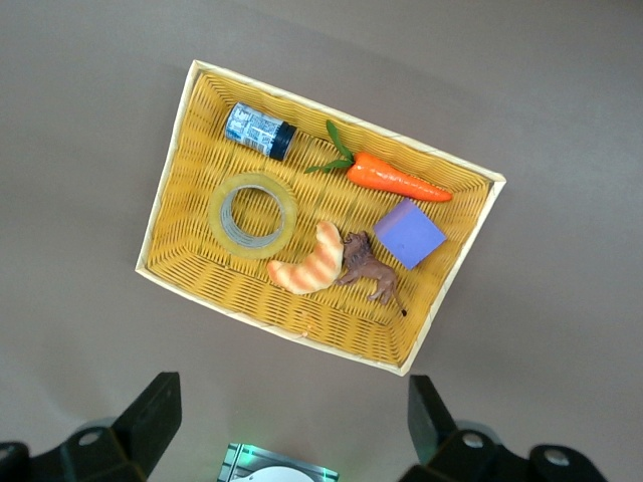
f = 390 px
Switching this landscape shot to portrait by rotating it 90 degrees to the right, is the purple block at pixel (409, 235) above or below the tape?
below
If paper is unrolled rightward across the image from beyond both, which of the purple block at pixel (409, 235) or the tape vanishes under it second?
the purple block
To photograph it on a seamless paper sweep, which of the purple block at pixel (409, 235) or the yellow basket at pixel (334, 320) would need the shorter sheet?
the purple block
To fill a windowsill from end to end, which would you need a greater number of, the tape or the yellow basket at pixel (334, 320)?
the tape
